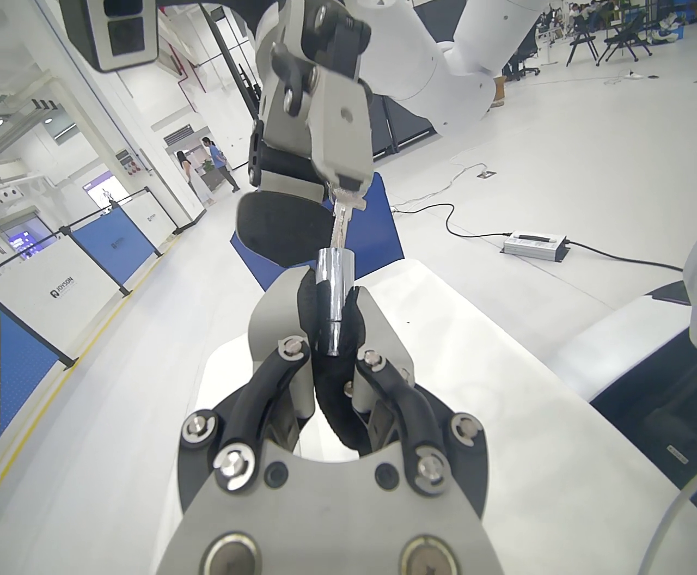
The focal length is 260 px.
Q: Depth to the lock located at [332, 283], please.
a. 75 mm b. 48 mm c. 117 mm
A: c
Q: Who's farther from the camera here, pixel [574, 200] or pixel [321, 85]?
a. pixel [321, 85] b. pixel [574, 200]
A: b
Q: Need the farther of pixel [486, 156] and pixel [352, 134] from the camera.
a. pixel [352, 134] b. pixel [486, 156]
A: b
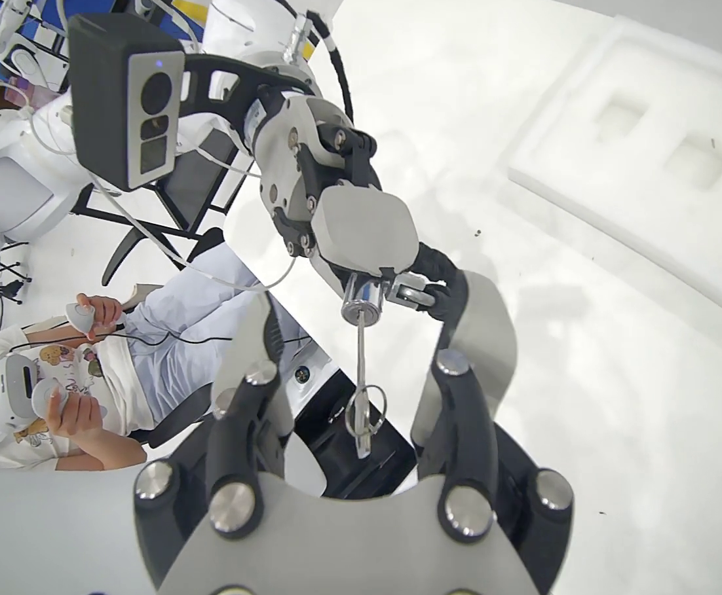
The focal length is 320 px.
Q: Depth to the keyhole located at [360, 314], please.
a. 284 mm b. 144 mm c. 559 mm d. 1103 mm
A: b
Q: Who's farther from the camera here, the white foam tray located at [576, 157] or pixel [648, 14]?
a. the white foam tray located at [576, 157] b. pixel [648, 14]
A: b
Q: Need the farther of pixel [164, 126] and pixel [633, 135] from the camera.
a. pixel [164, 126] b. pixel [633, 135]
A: b
